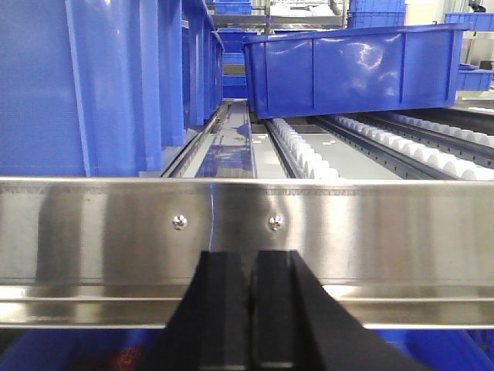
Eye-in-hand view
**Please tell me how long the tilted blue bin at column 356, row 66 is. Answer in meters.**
0.444m

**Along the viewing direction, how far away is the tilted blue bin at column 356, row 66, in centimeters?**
81.1cm

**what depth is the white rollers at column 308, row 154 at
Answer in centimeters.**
44.1cm

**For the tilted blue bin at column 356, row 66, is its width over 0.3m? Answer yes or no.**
No

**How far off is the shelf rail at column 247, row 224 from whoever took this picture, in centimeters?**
23.0cm

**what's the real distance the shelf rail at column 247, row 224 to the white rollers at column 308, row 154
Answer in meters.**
0.229m

